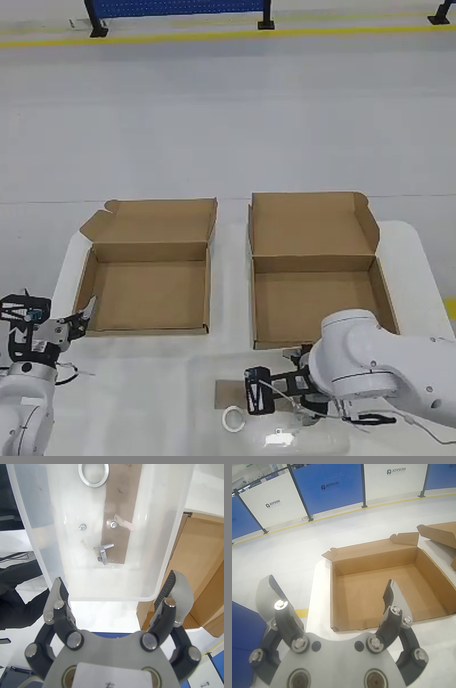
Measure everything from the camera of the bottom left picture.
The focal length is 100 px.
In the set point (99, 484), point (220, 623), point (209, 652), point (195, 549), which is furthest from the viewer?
point (209, 652)

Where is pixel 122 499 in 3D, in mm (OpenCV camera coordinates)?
(22, -145, 184)

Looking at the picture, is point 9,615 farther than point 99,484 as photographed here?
Yes

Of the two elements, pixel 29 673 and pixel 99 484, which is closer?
pixel 99 484

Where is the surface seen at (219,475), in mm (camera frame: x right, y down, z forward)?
(201, -187, 154)

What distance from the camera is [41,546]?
0.498ft

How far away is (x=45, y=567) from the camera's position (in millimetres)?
157

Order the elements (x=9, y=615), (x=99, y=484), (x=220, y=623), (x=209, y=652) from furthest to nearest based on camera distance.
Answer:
(x=209, y=652) → (x=9, y=615) → (x=220, y=623) → (x=99, y=484)

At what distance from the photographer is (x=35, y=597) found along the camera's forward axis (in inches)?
31.94

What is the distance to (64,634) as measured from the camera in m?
0.067

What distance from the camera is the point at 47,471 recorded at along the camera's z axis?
0.152 metres

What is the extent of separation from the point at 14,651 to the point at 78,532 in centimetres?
386.5

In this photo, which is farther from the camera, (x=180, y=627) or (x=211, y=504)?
(x=211, y=504)

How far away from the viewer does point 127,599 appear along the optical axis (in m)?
0.200

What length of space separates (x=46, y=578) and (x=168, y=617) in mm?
178

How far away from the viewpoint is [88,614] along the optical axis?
0.383 metres

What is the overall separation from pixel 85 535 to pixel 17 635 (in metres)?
2.789

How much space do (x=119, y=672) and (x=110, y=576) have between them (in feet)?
0.797

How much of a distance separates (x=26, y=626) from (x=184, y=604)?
0.978 m

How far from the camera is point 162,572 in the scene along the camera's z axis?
0.542 feet

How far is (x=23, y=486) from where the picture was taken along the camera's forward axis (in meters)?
0.103

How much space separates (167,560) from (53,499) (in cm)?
23.1

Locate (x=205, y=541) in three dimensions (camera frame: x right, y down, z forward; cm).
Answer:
(21.6, -8.0, 22.3)
